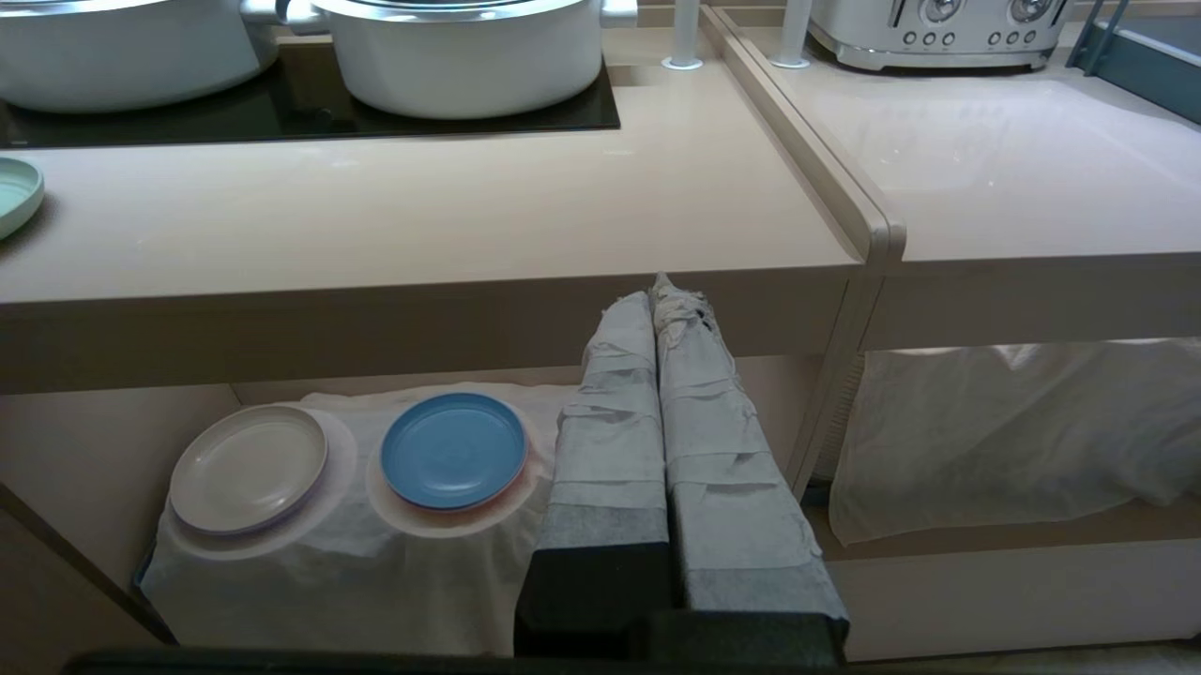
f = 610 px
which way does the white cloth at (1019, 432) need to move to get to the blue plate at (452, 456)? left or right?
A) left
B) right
A)
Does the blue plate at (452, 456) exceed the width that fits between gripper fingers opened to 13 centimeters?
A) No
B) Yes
B)
